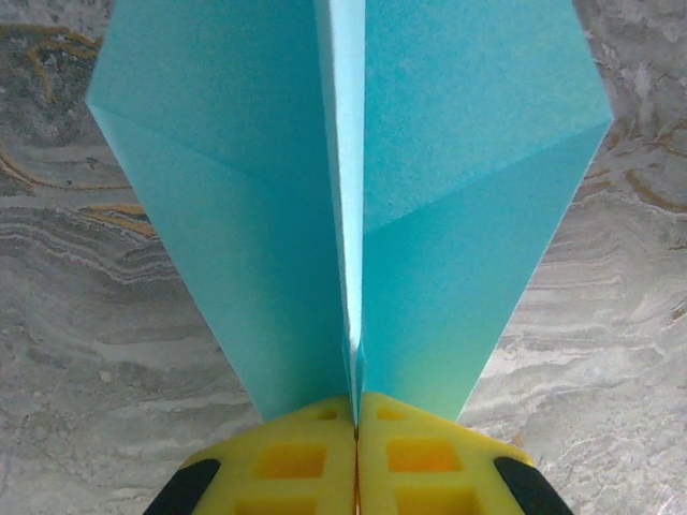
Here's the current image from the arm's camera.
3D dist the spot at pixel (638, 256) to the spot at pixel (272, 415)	119 millimeters
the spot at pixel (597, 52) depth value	120 millimeters
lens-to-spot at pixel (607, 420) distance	134 millimeters
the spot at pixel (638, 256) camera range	130 millimeters
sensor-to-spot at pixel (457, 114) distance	60 millimeters
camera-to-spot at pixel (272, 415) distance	92 millimeters
